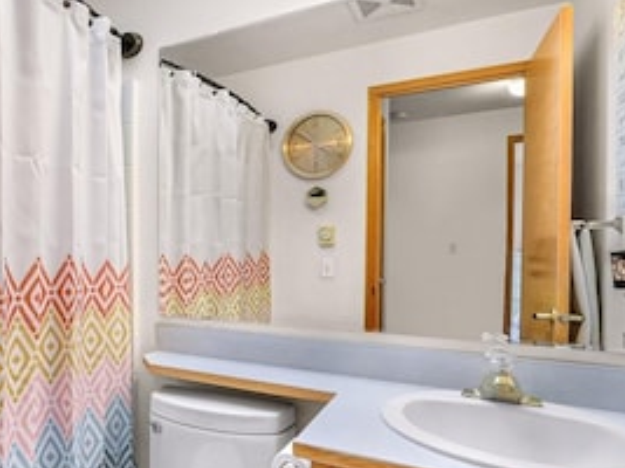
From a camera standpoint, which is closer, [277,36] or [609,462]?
[609,462]

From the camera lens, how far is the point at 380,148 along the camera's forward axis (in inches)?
62.4

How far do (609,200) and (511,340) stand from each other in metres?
0.39

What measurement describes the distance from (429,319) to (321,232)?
39cm

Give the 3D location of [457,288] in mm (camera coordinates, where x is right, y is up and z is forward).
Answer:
(337, -152, 1510)

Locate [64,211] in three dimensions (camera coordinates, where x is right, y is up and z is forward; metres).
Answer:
(-0.73, 0.07, 1.31)

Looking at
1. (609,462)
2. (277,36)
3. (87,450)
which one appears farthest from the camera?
(277,36)

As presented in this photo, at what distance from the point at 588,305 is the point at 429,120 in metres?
0.59

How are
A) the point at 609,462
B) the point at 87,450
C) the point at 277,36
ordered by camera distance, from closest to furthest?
the point at 609,462 → the point at 87,450 → the point at 277,36

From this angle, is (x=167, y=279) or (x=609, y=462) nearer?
(x=609, y=462)

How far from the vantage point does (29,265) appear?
1.16 metres

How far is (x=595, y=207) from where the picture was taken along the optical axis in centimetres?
144

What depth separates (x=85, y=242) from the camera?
1410 millimetres

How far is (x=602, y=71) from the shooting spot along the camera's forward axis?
144cm

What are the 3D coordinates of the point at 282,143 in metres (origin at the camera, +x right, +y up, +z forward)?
(-0.13, 0.29, 1.67)

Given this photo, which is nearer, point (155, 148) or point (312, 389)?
point (312, 389)

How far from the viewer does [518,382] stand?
1404 mm

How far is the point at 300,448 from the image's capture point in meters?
0.98

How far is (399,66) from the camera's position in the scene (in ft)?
5.16

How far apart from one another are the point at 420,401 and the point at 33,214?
1.06 meters

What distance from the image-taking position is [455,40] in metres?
1.53

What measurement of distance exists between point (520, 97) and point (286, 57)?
65 cm

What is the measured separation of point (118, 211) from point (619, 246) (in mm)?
1319
